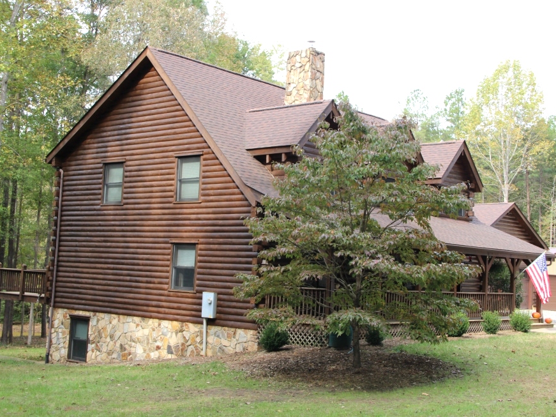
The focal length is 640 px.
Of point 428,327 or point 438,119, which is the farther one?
point 438,119

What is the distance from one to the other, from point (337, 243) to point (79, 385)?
600cm

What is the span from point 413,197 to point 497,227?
1790 centimetres

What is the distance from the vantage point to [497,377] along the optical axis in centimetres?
1325

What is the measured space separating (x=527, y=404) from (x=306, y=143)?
31.6 feet

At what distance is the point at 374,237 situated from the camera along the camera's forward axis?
1318 cm

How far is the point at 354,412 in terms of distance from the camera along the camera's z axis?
9.98 meters

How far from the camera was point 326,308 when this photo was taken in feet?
53.9

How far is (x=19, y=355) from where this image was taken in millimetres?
26427

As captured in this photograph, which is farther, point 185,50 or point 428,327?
point 185,50

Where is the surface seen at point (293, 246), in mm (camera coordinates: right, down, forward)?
(311, 777, 12945)

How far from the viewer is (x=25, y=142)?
3190cm

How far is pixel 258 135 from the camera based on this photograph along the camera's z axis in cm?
1875

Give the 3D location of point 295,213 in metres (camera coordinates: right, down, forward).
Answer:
(0.37, 0.11, 13.30)

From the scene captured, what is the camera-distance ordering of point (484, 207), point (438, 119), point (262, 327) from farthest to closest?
1. point (438, 119)
2. point (484, 207)
3. point (262, 327)

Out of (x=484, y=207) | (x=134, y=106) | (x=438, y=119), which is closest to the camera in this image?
(x=134, y=106)

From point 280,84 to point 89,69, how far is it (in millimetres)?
16814

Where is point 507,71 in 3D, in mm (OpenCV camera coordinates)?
(15208, -9083, 42242)

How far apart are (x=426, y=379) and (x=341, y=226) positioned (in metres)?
3.58

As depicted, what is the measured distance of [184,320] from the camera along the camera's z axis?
1795 cm

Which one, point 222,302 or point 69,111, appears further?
point 69,111

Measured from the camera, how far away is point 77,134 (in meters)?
21.1

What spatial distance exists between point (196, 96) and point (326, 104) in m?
3.96
